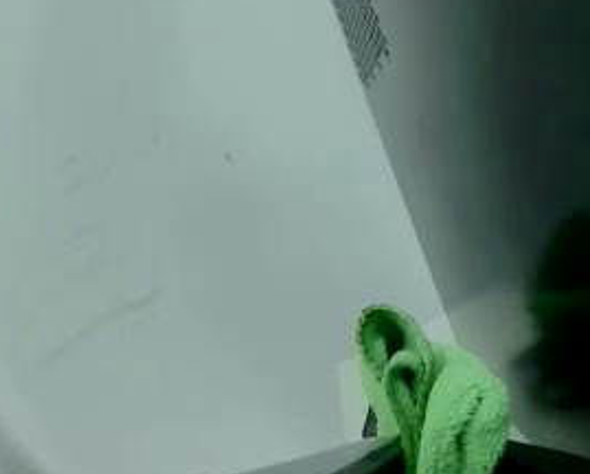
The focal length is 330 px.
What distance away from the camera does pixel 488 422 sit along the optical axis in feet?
0.22

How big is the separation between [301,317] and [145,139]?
301 mm

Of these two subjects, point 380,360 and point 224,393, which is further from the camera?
point 224,393

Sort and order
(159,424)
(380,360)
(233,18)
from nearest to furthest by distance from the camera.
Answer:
(380,360)
(233,18)
(159,424)

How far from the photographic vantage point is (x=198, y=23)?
413 mm

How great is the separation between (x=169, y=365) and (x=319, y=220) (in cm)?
29.1

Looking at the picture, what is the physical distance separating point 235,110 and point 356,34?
0.29 m

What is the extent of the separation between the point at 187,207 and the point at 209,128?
0.326ft

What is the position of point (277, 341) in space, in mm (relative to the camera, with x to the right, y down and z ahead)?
(-29, 141, 460)

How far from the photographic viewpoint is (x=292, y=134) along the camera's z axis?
0.43 meters

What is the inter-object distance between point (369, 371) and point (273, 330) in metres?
0.36

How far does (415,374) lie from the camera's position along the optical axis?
0.09 metres

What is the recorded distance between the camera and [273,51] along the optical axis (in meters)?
0.42

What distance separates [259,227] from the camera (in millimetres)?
446

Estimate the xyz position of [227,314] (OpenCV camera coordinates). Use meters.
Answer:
(-0.093, 0.101, 0.461)

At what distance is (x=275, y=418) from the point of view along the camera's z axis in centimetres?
47.6

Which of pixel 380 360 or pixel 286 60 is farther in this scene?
pixel 286 60

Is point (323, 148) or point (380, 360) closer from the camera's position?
point (380, 360)

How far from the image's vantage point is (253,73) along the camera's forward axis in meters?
0.42

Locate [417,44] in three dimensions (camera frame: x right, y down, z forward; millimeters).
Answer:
(35, -64, 98)

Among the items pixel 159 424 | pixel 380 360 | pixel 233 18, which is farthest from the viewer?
pixel 159 424

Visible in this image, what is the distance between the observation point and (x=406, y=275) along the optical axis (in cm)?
43.5

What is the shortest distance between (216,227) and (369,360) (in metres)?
0.37
